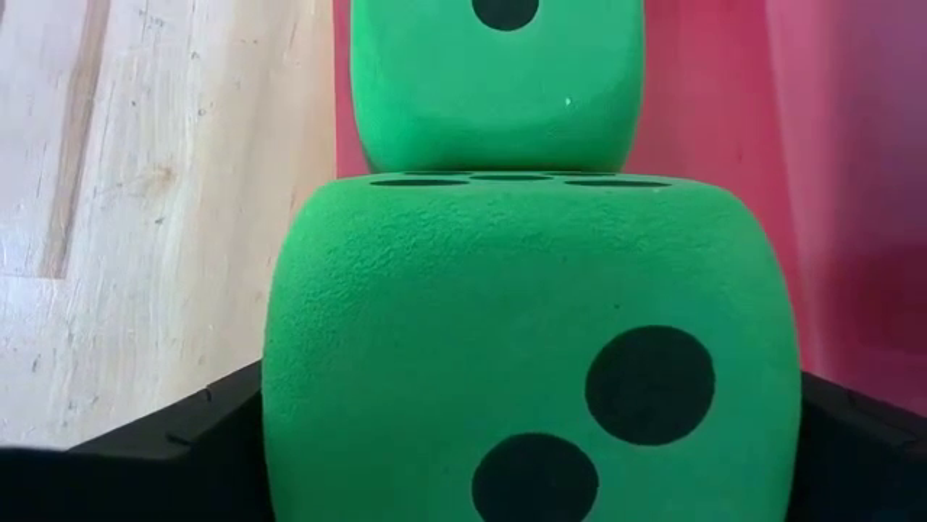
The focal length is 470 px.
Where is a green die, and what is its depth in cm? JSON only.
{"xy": [532, 354], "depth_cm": 6.1}
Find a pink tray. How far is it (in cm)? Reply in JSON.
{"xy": [784, 118], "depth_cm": 19.7}
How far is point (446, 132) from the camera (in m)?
0.11
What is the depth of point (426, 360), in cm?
6.1
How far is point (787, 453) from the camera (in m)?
0.07
